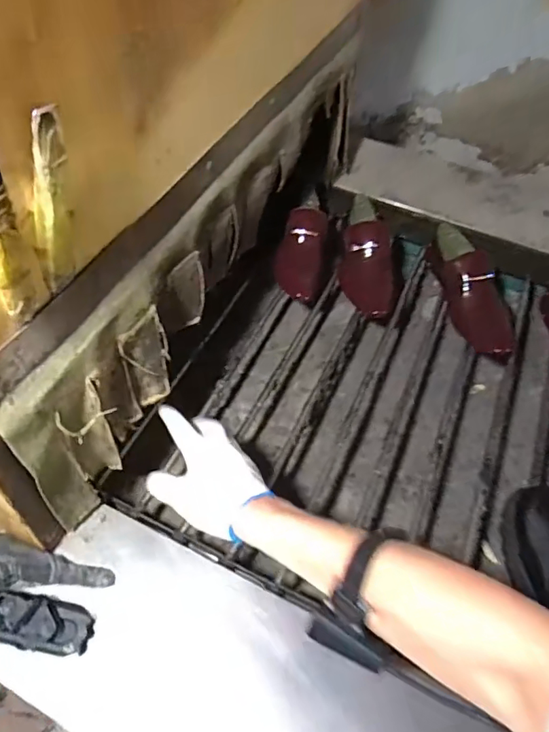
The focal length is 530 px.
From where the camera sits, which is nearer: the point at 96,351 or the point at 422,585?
the point at 422,585

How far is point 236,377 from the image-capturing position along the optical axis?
927 millimetres

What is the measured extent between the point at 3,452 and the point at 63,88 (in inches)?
11.09

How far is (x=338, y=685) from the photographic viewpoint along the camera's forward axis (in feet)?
1.83

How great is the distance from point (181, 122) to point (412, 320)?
0.70 metres

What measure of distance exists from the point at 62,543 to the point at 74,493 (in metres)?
0.08

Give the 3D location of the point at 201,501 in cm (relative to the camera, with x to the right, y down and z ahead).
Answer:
(-7.6, 13.8, 52.9)

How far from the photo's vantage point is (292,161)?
0.83 metres

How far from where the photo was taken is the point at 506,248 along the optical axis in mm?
1091

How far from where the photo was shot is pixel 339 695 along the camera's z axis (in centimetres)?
55.4

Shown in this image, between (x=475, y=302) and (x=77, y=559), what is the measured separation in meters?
0.74

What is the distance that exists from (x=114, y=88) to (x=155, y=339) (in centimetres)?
25.9

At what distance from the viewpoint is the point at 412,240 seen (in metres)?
1.11

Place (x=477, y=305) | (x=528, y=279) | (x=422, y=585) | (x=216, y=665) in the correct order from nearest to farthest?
(x=422, y=585) → (x=216, y=665) → (x=477, y=305) → (x=528, y=279)

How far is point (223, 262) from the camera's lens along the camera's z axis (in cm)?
72.3

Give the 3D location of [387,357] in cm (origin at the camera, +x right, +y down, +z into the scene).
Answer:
(21.0, -1.6, 101.3)

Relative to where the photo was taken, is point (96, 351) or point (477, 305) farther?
point (477, 305)

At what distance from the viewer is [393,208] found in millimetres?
1167

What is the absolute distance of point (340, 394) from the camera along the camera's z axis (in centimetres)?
98.0

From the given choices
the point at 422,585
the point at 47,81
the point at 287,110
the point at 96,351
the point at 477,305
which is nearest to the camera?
the point at 47,81

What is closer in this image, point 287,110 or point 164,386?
point 164,386

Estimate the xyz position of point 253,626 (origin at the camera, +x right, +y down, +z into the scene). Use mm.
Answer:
(-25, 298, 594)

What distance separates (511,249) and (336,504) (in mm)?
620
